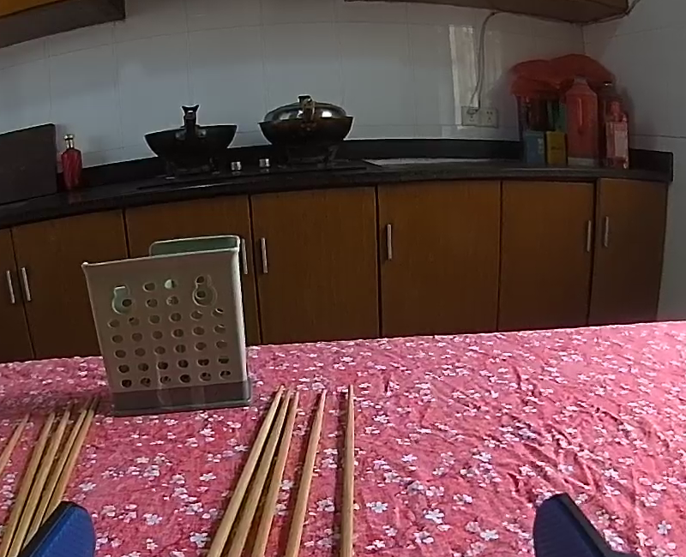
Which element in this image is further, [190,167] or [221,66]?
[221,66]

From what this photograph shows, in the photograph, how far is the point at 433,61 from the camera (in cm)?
208.9

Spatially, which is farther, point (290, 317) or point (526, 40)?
point (526, 40)

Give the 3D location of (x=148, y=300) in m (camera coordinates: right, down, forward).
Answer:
(-0.161, 0.016, 0.419)

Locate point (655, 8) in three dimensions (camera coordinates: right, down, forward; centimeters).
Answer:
(123.9, -111.8, 164.4)

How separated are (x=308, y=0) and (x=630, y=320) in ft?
5.890

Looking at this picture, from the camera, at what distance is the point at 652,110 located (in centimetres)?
180.8

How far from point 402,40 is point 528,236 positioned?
984mm

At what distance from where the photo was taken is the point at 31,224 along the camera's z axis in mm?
1421

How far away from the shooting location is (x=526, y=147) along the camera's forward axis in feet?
6.771

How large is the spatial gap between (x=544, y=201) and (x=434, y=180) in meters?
0.400

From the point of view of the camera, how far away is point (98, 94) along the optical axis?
6.192 feet

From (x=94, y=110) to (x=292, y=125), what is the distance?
86.2 cm

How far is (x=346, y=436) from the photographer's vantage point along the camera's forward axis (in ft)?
1.307

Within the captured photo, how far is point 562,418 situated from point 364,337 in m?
1.291

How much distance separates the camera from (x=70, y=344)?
1530 millimetres

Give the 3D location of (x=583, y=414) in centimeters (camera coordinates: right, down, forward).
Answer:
(21.5, 11.4, 42.5)

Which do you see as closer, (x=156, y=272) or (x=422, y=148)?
(x=156, y=272)

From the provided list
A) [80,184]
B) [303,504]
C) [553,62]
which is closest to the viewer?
[303,504]

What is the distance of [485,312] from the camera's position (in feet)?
5.763

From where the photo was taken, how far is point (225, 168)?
1.765 meters

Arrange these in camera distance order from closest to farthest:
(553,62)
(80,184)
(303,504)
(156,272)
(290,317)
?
(303,504) → (156,272) → (290,317) → (80,184) → (553,62)

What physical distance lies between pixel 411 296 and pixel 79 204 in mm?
1077
